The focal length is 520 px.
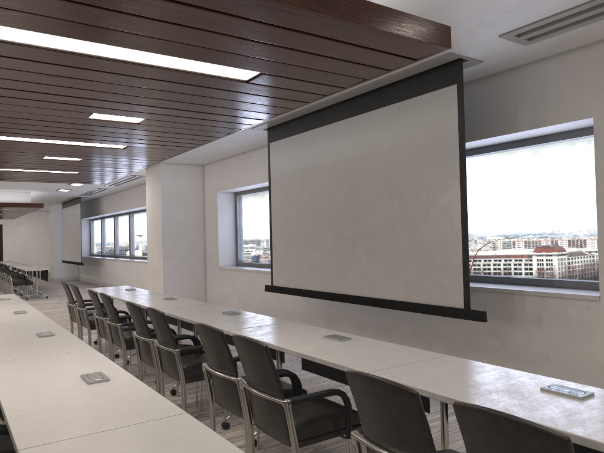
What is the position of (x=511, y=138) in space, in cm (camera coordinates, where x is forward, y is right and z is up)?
(504, 201, 85)

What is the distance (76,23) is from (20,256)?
78.6ft

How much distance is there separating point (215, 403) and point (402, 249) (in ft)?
7.99

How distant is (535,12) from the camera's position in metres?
3.55

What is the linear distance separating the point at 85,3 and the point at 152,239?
27.8ft

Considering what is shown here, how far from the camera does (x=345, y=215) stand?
576 cm

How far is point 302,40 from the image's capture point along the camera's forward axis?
107 inches

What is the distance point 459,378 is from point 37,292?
13.7m

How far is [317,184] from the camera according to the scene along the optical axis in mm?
6188

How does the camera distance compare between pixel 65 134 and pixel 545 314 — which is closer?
pixel 545 314

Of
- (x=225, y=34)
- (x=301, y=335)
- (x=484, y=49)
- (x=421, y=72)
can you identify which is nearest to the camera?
(x=225, y=34)

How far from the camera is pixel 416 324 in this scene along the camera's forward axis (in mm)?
5760

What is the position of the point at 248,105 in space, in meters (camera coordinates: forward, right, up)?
(4.00, -0.41, 0.93)

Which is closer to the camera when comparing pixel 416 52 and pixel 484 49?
pixel 416 52

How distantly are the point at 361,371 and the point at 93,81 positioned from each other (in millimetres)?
2412

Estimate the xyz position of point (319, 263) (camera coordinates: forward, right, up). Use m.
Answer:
(6.15, 0.21, -0.44)

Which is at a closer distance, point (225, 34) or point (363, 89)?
point (225, 34)

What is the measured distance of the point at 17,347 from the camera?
11.1 ft

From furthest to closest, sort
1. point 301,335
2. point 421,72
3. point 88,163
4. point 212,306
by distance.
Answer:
point 88,163 > point 212,306 > point 421,72 > point 301,335

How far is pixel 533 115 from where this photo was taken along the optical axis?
4.59m

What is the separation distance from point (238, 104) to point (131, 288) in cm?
435

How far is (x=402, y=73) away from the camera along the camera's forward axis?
4.77m

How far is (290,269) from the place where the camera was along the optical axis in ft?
21.9
